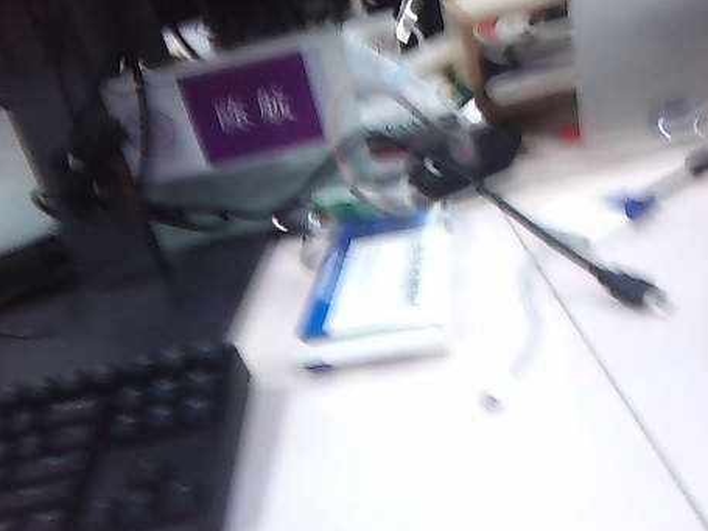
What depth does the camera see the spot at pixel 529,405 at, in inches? 14.4
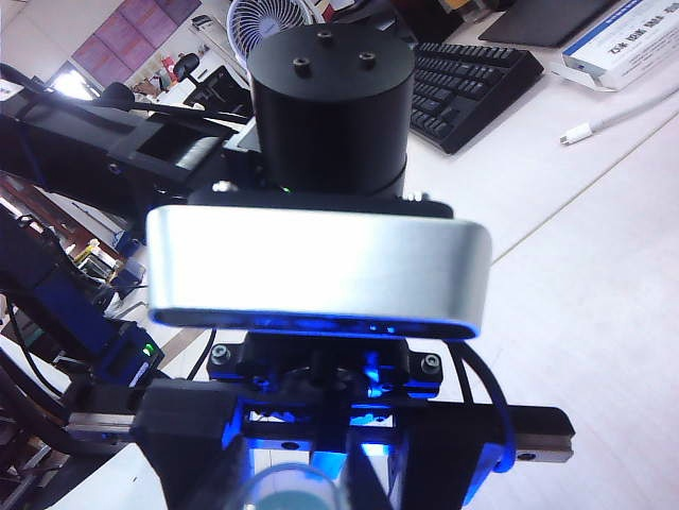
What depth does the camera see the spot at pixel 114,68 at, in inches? 188.8
